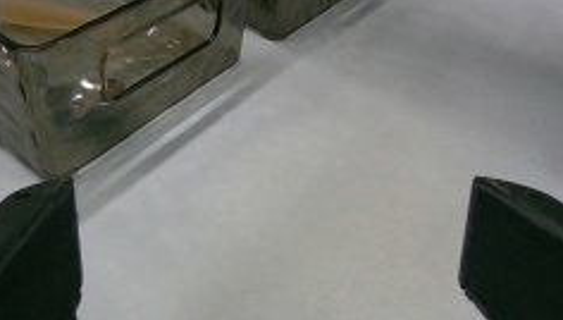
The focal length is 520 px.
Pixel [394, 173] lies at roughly 283 mm from the camera.
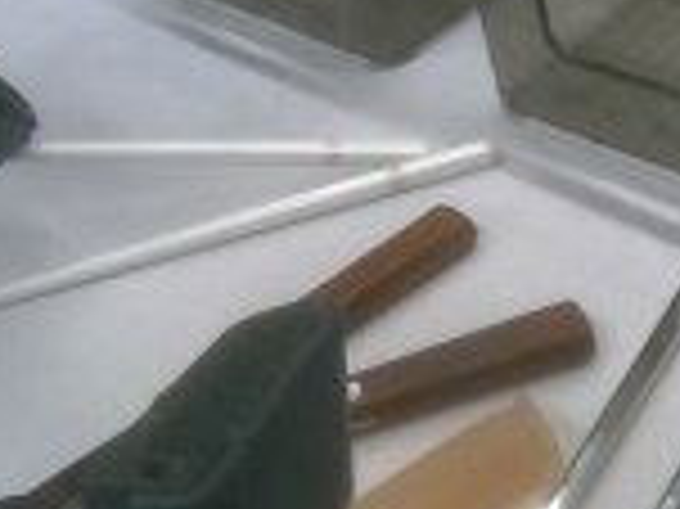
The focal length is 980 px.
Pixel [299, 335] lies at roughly 89 mm from the camera.
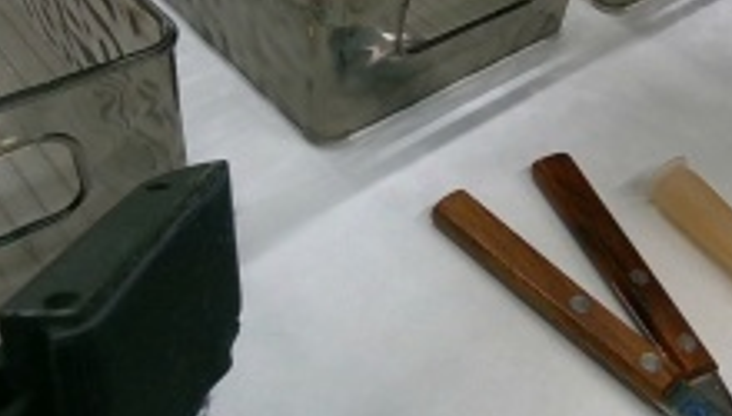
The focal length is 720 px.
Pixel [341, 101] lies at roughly 269 mm from the camera.
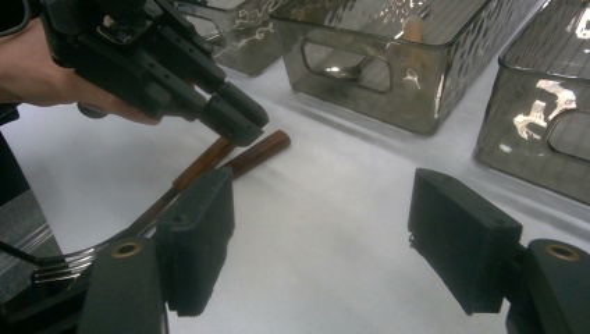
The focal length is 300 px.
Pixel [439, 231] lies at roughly 84 mm from the camera.
